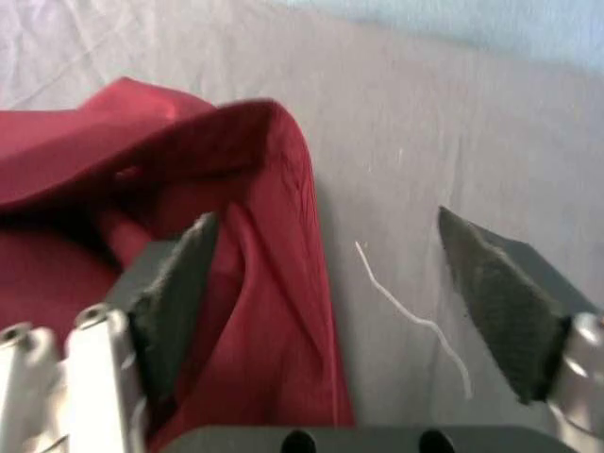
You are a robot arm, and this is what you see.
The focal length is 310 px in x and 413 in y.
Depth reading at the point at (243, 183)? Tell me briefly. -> The depth is 8.1 inches.
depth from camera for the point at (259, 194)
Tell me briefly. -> Approximately 7.9 inches.
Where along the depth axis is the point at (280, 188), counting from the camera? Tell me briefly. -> I'd say 7.8 inches.
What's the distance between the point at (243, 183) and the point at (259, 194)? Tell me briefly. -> Looks like 0.5 inches.
